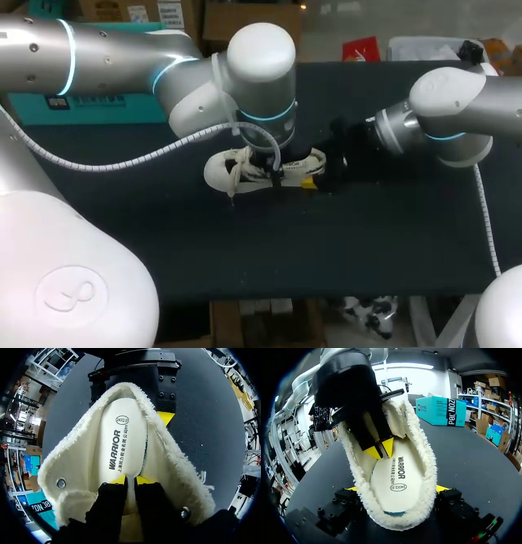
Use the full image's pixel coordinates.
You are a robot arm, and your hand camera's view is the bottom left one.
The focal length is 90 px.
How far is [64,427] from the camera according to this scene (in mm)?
172

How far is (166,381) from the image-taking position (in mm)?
70

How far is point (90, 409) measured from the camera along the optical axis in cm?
8.4

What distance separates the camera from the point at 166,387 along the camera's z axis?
0.073 metres

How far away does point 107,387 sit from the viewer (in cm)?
14.4

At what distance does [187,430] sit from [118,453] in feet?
0.328

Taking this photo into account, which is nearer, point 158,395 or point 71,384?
point 158,395

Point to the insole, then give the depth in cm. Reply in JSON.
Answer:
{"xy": [122, 442], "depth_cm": 9.9}

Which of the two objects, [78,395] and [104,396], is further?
[78,395]

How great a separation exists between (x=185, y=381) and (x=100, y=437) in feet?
0.586

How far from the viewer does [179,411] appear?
0.352ft

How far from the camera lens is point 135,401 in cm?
9.5

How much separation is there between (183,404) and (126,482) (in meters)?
0.137

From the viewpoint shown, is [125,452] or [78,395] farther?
[78,395]

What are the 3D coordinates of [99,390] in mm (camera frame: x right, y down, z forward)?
(-48, -80, 106)

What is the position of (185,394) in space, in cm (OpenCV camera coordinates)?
(8.9, -8.1, 10.6)

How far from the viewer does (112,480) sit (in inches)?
3.84

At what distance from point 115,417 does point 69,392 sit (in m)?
0.244
